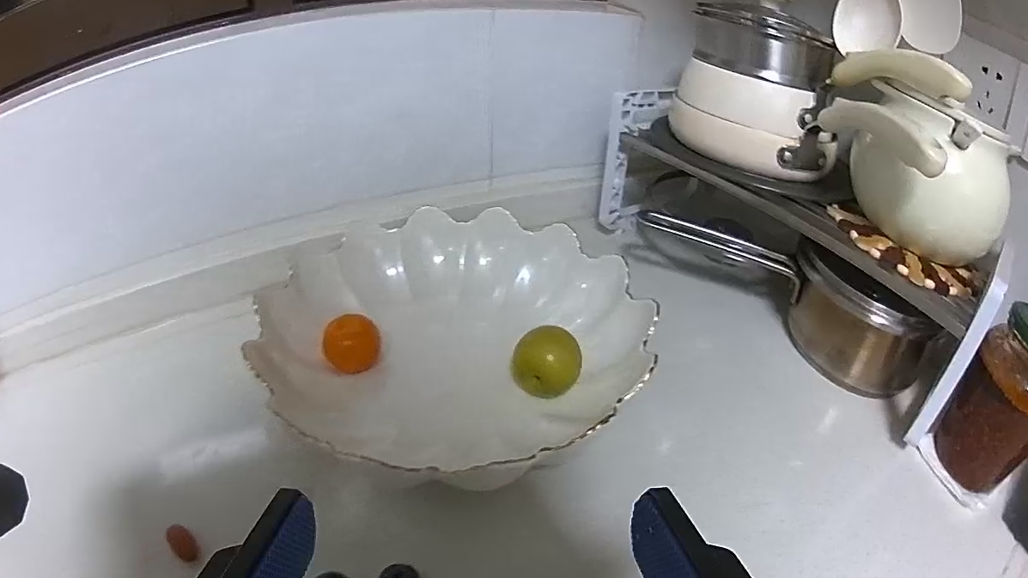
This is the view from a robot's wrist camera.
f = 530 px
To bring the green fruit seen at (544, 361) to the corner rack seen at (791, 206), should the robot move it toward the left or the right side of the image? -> Right
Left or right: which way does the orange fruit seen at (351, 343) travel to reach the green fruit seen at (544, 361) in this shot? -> Right
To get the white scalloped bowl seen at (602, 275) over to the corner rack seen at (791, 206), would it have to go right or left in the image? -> Right
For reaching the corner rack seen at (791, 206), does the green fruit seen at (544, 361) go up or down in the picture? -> Up
